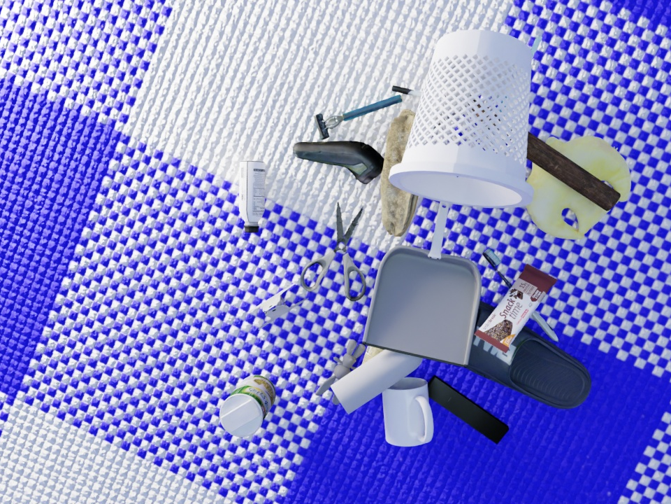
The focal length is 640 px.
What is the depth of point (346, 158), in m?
1.000
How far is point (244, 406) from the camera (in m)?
0.995
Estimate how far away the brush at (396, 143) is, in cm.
98.2
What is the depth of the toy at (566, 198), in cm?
99.1
